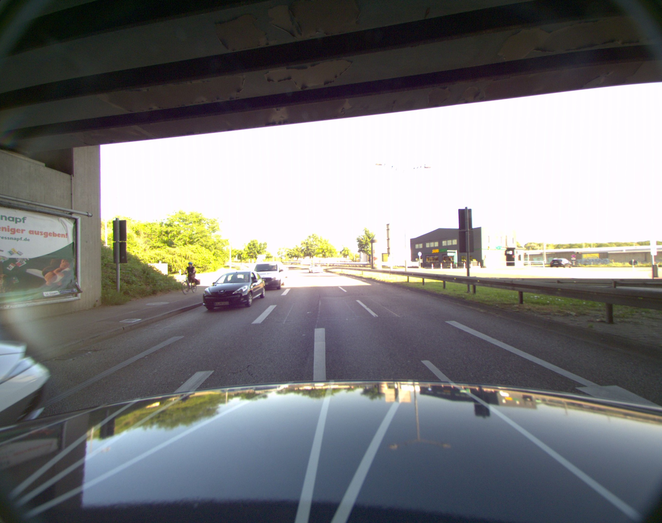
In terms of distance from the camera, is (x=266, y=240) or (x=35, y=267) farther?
(x=266, y=240)

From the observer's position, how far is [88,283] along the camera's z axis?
8.02 m

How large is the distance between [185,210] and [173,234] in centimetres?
640

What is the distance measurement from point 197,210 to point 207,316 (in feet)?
196

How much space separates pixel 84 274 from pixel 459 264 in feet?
151

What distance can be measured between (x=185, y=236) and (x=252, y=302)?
50.5m

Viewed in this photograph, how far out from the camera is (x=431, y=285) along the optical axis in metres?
13.6

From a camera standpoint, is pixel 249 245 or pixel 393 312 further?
pixel 249 245

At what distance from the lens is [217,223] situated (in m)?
56.3

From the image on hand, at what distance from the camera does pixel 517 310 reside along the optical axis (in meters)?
6.52

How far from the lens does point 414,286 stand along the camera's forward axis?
519 inches

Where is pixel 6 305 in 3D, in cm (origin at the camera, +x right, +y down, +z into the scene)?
(-833, 106, 594)

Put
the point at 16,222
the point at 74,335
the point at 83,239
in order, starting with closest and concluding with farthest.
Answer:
the point at 74,335
the point at 16,222
the point at 83,239

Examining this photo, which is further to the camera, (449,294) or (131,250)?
(131,250)

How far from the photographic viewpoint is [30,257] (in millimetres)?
6432

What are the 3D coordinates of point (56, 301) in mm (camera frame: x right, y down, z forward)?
(-8270, 1110, 6965)

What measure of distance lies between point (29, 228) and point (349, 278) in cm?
1983

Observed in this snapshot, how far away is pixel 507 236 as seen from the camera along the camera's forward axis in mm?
44015

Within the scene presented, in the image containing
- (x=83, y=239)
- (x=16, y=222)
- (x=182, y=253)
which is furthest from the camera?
(x=182, y=253)

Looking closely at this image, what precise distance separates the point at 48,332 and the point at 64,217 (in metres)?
3.80

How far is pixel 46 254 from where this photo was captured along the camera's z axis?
6.80 m

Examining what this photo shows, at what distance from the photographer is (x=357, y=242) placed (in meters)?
56.8

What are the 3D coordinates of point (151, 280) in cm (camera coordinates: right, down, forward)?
(-992, 88, 1276)
